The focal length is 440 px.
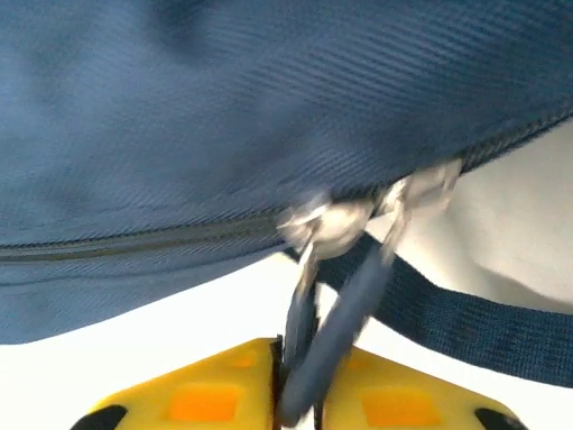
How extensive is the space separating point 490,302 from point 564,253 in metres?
0.035

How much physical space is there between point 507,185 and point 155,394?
166mm

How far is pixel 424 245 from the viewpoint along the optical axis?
0.196 m

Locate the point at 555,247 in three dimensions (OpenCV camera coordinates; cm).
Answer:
(10.2, 1.2, 16.4)

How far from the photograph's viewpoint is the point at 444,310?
0.535 ft

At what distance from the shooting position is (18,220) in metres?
0.117

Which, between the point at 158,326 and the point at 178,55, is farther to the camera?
the point at 158,326

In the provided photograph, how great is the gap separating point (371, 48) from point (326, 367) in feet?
0.165

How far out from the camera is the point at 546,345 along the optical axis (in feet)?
0.490

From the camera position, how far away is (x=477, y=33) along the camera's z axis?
65 millimetres

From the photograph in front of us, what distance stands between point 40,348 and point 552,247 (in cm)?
36.7

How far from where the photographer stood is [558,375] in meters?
0.146

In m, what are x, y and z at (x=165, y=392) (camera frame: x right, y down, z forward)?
(-0.019, 0.028, 0.069)

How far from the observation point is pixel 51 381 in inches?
13.11

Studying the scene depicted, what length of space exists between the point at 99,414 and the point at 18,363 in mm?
378

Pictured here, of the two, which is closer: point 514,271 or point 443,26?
point 443,26

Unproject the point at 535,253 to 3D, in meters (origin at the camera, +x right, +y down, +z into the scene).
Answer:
(0.096, 0.015, 0.168)

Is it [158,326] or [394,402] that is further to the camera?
[158,326]

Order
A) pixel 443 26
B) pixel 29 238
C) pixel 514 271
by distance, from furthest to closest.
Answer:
1. pixel 514 271
2. pixel 29 238
3. pixel 443 26

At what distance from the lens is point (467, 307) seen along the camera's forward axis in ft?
0.527

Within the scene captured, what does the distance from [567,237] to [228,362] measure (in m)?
0.144

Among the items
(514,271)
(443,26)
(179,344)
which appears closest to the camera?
(443,26)

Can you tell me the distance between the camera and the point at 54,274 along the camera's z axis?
0.129m
